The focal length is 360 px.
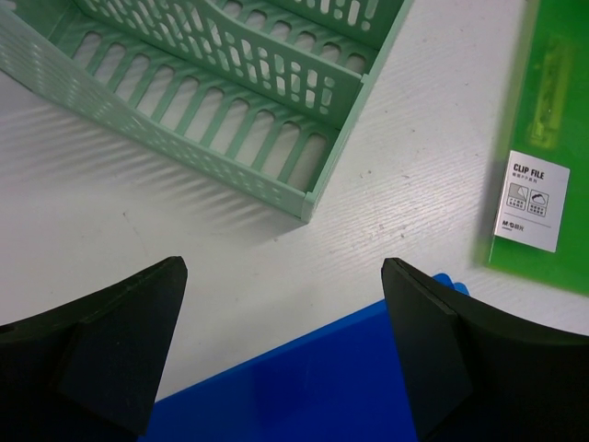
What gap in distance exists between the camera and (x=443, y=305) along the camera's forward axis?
9.2cm

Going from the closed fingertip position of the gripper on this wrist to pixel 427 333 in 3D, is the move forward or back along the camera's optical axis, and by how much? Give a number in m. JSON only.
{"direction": "back", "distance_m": 0.049}

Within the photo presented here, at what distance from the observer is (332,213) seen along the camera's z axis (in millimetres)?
285

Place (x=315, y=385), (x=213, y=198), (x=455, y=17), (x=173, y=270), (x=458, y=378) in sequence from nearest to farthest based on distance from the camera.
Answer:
(x=458, y=378)
(x=173, y=270)
(x=315, y=385)
(x=213, y=198)
(x=455, y=17)

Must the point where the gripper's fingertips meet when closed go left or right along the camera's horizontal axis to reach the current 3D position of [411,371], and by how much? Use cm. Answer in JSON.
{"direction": "right", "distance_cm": 4.3}

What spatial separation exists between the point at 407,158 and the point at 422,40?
10.8 centimetres

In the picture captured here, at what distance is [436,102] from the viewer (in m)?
0.299

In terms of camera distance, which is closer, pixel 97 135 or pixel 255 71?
pixel 255 71

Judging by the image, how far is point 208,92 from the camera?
29.6 centimetres

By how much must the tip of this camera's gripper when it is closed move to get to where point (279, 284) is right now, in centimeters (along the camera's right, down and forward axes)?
(-0.8, 2.9, 12.8)

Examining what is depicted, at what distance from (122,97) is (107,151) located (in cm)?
4.7

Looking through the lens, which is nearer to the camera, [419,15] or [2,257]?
[2,257]

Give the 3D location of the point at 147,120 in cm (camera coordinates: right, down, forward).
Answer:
(-8.4, -5.9, 20.1)

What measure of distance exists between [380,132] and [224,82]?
13.5 centimetres

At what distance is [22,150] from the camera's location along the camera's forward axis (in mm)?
289

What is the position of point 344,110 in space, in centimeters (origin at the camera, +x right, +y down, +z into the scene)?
(3.3, -8.1, 25.2)

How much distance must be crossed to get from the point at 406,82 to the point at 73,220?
0.965 ft

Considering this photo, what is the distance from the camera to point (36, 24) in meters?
0.282

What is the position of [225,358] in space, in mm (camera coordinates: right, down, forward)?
(-53, 100, 269)

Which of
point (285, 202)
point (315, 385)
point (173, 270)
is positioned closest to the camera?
point (173, 270)

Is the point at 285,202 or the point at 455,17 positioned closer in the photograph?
the point at 285,202

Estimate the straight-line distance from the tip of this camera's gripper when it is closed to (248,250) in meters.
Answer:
0.135

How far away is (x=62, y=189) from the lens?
0.937 ft

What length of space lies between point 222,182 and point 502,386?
25.2cm

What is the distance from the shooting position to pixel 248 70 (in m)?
0.264

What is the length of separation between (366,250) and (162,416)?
0.197 m

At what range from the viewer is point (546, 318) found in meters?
0.275
